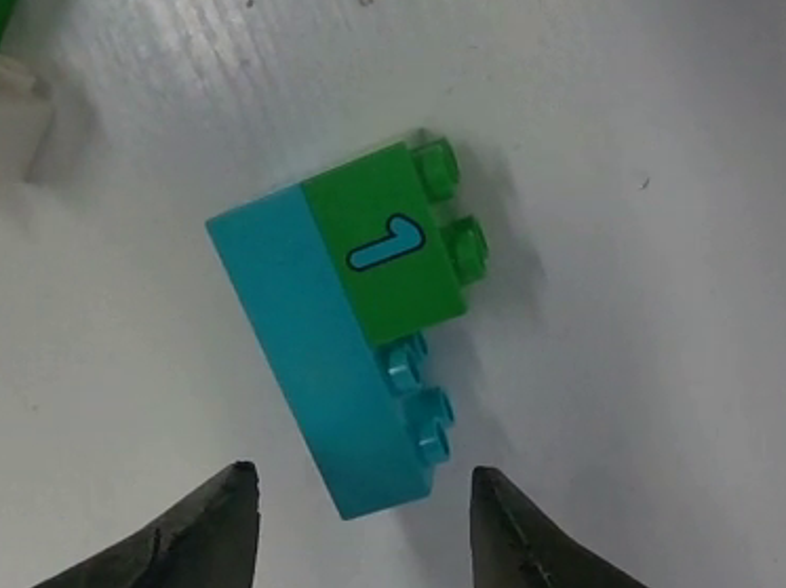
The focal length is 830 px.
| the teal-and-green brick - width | 3.8 centimeters |
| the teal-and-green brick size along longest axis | 5.9 centimeters |
